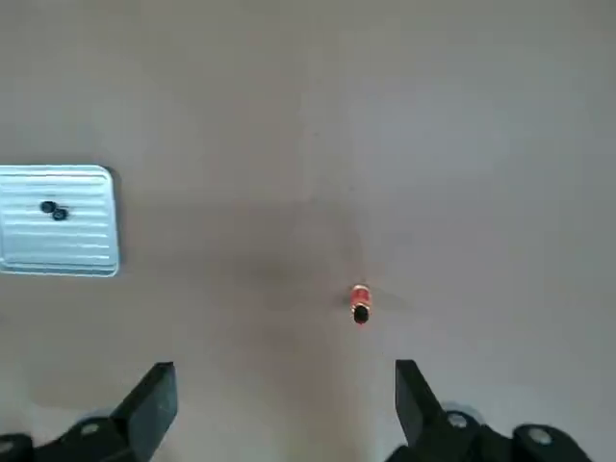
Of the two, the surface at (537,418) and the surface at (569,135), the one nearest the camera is the surface at (569,135).
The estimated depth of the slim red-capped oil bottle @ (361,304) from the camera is 22.5 inches.
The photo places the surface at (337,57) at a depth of 22.5 inches.
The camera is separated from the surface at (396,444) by 26.6 inches.
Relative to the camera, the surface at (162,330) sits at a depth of 27.1 inches.
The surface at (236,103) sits 23.7 inches from the camera.
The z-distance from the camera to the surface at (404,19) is 21.7 inches.
